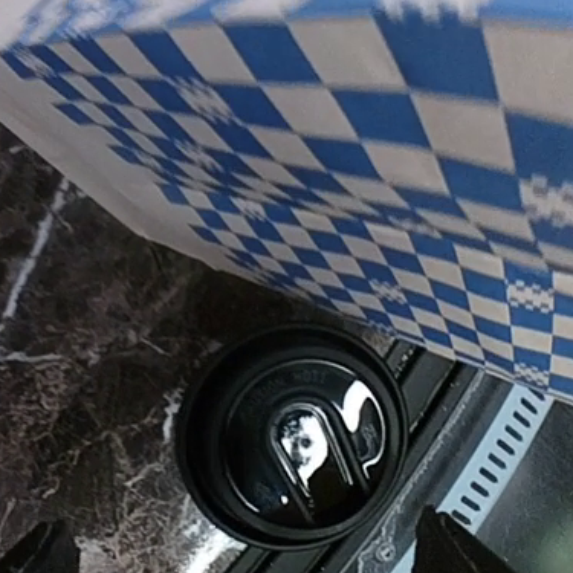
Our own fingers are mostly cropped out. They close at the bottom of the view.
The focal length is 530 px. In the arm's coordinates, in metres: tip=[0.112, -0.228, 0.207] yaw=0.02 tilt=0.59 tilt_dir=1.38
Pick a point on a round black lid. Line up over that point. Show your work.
Round black lid: pixel (291, 437)
Going straight down, the gripper lands at: (213, 466)
Offset right in the image ~ 0.026 m
Offset up in the image ~ 0.009 m
Image right, in the arm's axes = (cos(yaw), sin(yaw)) = (cos(0.02), sin(0.02)) = (1.000, 0.020)
Image up, in the arm's axes = (-sin(yaw), cos(yaw)) = (-0.020, 1.000)
Move = offset right * image right + offset up * image up = 0.026 * (1.000, 0.020) + 0.009 * (-0.020, 1.000) = (0.026, 0.010) m
Target = tip + move = (0.112, -0.228) + (0.026, 0.010) = (0.138, -0.218) m
Length of the move = sqrt(0.026**2 + 0.010**2) = 0.028 m
Lined up before the move (within 0.02 m)? 0.028 >= 0.02, so no
